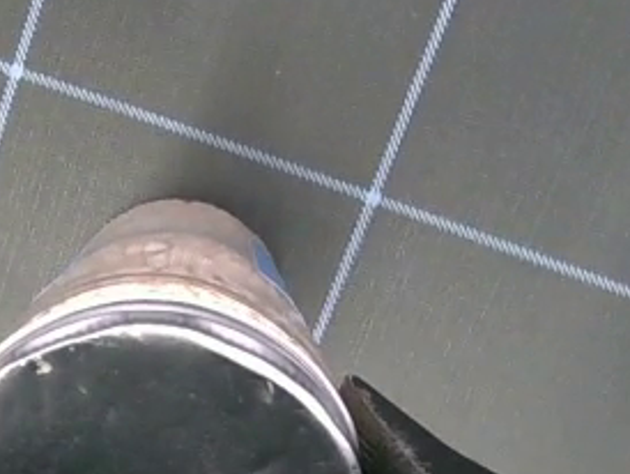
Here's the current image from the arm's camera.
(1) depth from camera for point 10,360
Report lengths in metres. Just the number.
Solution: 0.103
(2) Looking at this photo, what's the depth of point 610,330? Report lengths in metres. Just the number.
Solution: 0.266
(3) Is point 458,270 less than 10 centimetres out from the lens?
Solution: No.
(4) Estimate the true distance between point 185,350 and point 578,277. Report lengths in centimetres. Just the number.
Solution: 18.1
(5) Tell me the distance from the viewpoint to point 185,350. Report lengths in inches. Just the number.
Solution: 4.1
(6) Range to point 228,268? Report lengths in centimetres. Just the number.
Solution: 15.3
